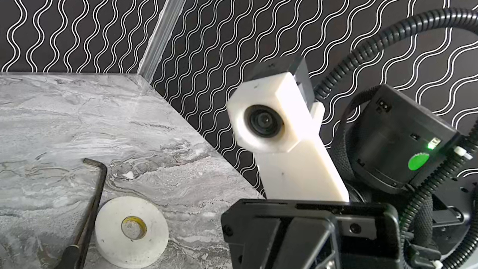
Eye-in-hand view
<question>Compared with 8.8 centimeters, is the white disc narrower?
A: No B: Yes</question>
<answer>A</answer>
<question>Toward which side of the image, left or right, must the white disc move to be horizontally centred?
A: left B: right</question>
<answer>B</answer>
